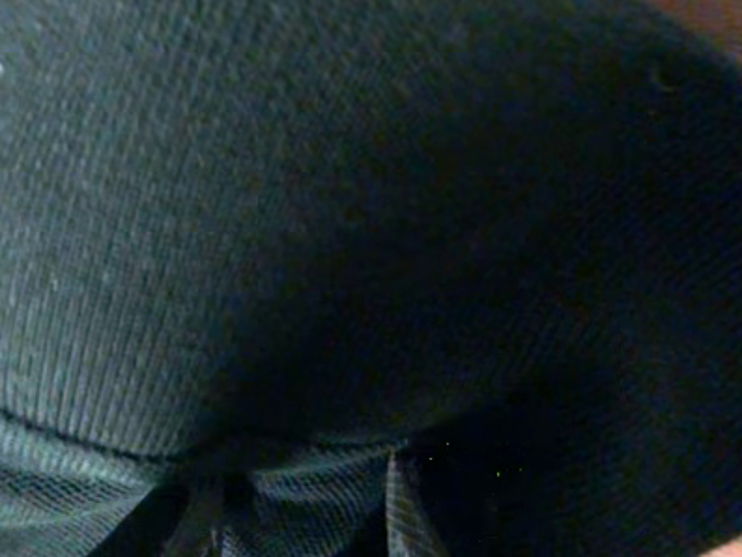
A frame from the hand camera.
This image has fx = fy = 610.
The black garment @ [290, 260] sits 8.4 centimetres from the camera.
The lateral and vertical move bringing the gripper in line with the black garment is 0.3 centimetres to the left and 3.7 centimetres up.
